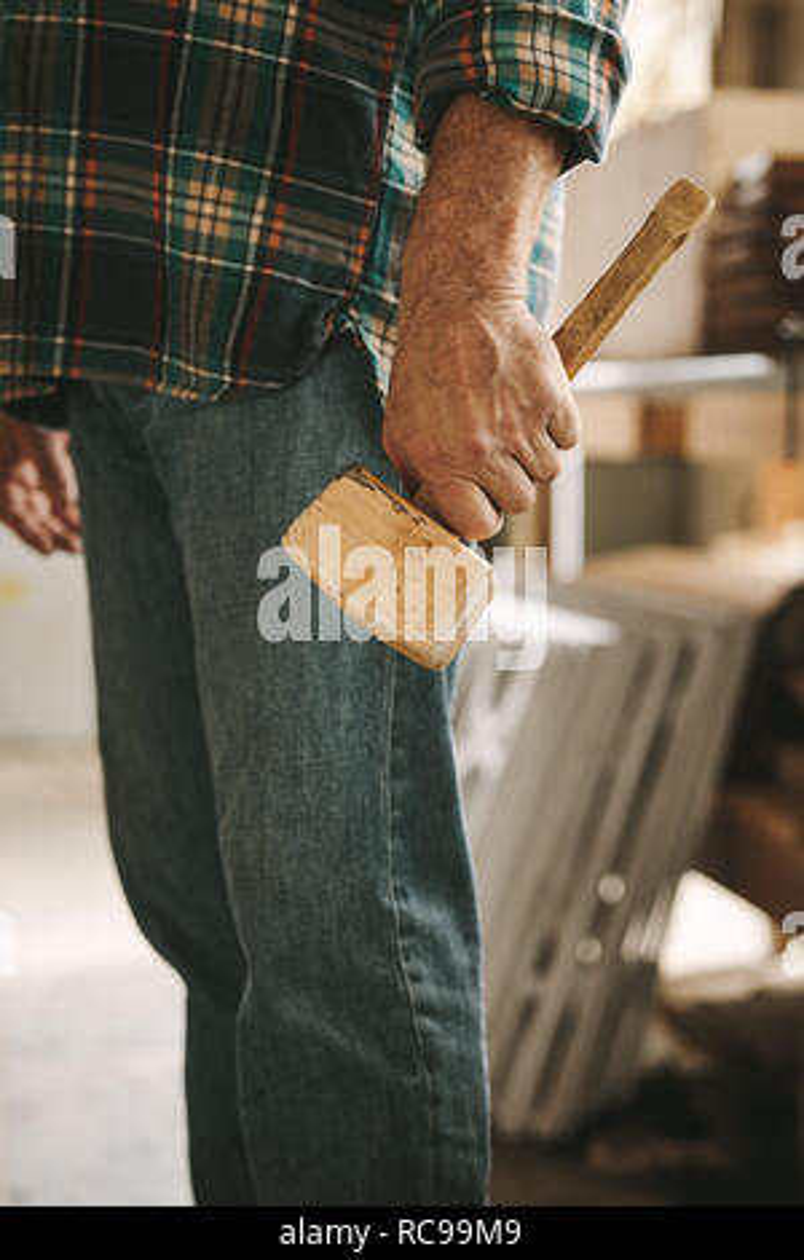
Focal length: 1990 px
> How about the wooden mallet, does it exceed 19 cm across?
Nope.
> the depth at the wooden mallet?
105 cm.
> Distance between the wooden mallet at (x=422, y=550) and the blue jeans at (x=285, y=810) please
19 cm.
> Tell me how far into the scene the blue jeans sits, measured from the camera.
114 cm.
